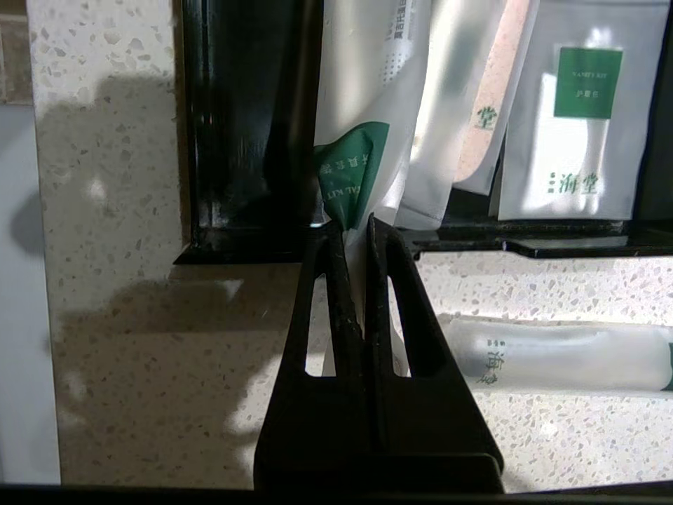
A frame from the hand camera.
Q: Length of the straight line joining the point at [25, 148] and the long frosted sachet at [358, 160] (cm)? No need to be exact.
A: 36 cm
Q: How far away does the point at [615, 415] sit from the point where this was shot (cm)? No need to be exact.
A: 26 cm
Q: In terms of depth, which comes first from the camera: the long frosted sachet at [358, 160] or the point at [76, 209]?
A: the long frosted sachet at [358, 160]
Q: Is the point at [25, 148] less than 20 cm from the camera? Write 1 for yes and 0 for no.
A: 0
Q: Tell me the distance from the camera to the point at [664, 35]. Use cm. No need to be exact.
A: 20 cm
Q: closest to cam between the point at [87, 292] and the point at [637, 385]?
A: the point at [87, 292]
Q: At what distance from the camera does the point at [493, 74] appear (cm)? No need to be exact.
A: 19 cm
